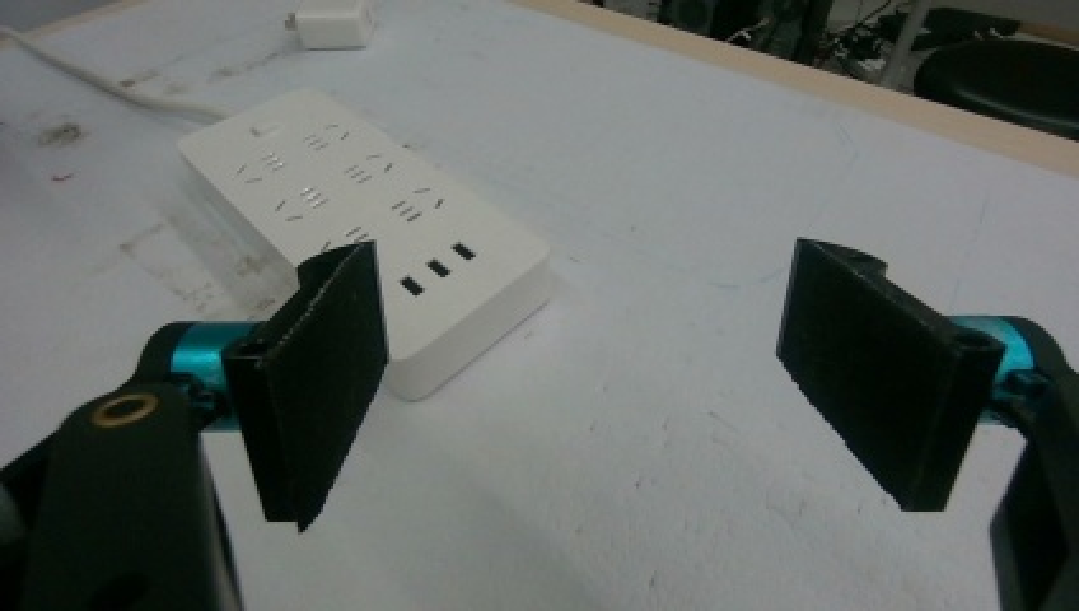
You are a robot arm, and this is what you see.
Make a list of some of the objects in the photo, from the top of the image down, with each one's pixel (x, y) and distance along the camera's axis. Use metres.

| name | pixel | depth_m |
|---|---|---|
| black chair | [1021, 82] | 0.813 |
| white power strip | [306, 174] | 0.280 |

